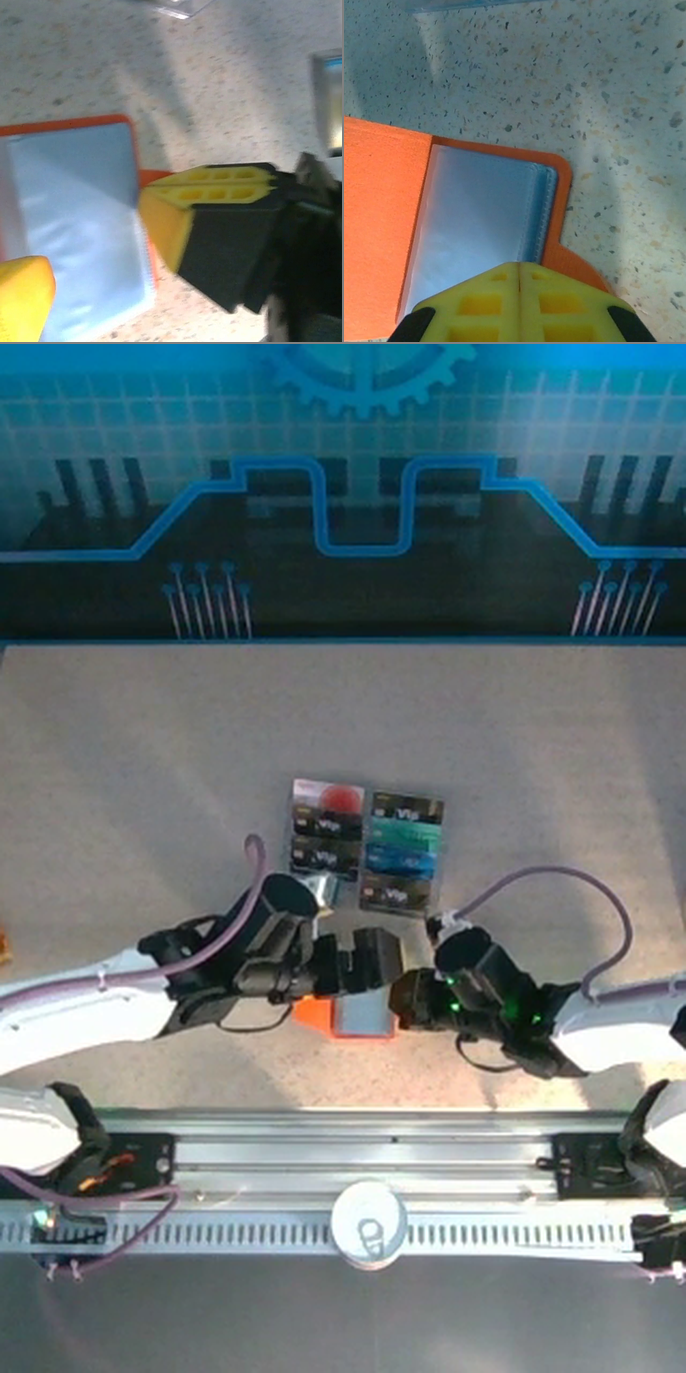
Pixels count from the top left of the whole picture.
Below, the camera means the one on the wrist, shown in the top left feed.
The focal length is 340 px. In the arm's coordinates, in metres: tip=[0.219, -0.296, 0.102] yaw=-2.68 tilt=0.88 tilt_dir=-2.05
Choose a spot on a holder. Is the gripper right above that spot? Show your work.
Holder: at (67, 223)
Where the gripper would land: (92, 228)
Offset right in the image ≈ -0.011 m
Offset up in the image ≈ 0.003 m
Image right, in the arm's axes = (cos(yaw), sin(yaw)) = (cos(-2.68), sin(-2.68)) = (-0.895, -0.445)
Image up, in the arm's axes = (-sin(yaw), cos(yaw)) = (0.445, -0.895)
Move = offset right * image right + offset up * image up = -0.011 * (-0.895, -0.445) + 0.003 * (0.445, -0.895) = (0.011, 0.002) m
Target = tip + move = (0.219, -0.296) + (0.011, 0.002) = (0.230, -0.294) m
Length of the move = sqrt(0.011^2 + 0.002^2) = 0.011 m
Lined up (within 0.02 m)? 0.011 < 0.02, so yes
